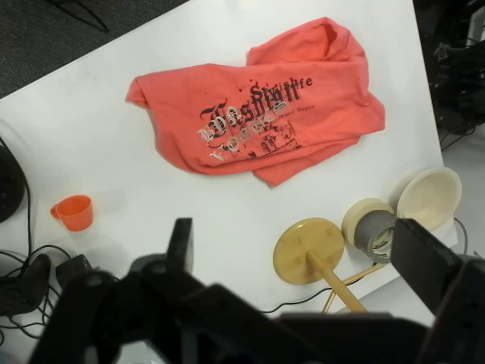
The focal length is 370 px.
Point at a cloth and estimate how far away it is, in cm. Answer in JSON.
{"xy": [258, 119], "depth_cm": 65.6}
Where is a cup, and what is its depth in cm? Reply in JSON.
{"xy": [77, 215], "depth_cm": 60.3}
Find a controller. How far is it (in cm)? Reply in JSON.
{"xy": [3, 293], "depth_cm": 63.9}
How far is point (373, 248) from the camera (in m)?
0.750
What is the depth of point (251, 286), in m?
0.820
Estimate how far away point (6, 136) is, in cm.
59.1
